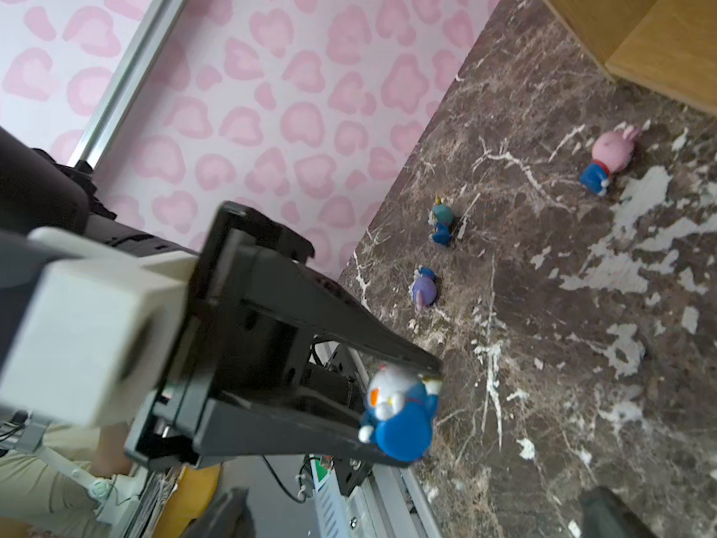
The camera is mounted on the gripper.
(1) Determine the physical width of the blue toy at (403, 396). In cm, please. Tell me briefly.
Solution: Something like 2.3 centimetres.
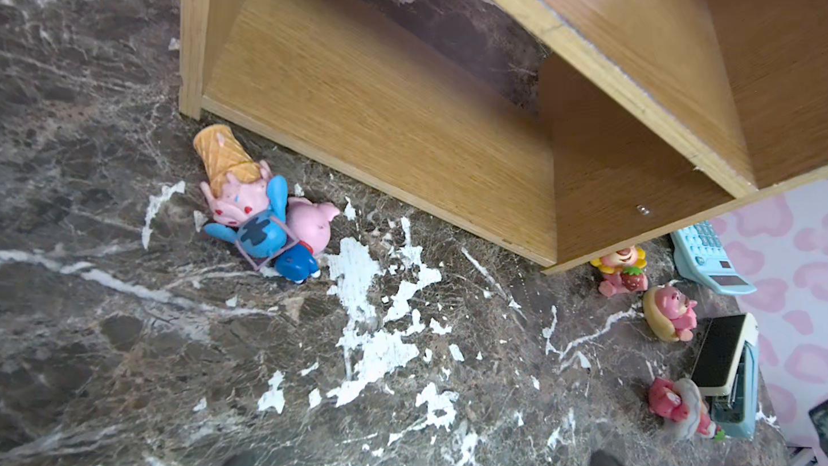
(2) Determine the physical width of the plastic toy at (668, 308). In cm, please. Tell me briefly.
Solution: Something like 5.6 centimetres.
